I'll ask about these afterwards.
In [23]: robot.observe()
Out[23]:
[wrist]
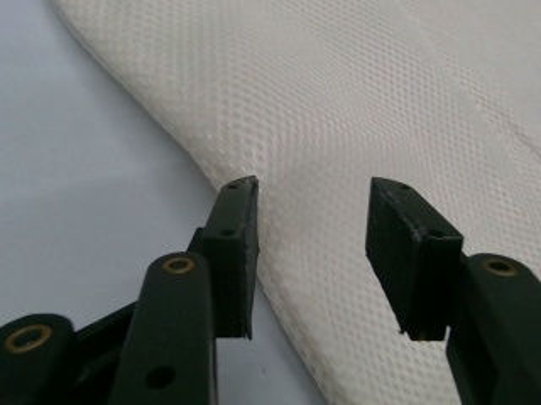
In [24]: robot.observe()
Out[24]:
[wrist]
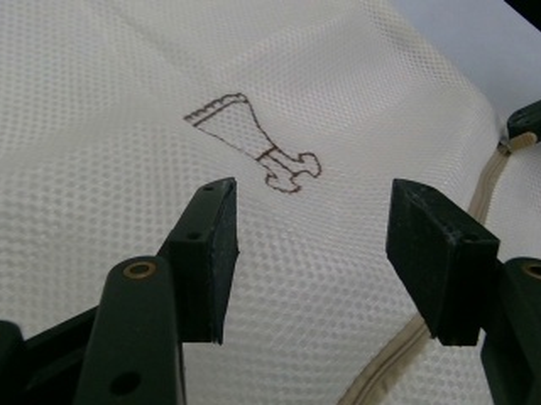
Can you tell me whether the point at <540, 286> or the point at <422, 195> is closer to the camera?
The point at <540, 286>
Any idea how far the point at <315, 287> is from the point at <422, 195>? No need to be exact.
78 millimeters
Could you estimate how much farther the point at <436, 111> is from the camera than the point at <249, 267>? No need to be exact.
118 millimeters
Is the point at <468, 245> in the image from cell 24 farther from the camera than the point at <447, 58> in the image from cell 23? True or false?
False
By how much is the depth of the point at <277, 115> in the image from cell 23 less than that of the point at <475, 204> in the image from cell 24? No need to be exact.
80 millimeters
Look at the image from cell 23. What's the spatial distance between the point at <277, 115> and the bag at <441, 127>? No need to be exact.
104 millimeters
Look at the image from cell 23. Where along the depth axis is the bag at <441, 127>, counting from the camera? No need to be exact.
207 millimeters
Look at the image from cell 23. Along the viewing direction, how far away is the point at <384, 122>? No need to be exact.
194 millimeters
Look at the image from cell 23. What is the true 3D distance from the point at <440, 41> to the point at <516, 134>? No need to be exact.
78 millimeters
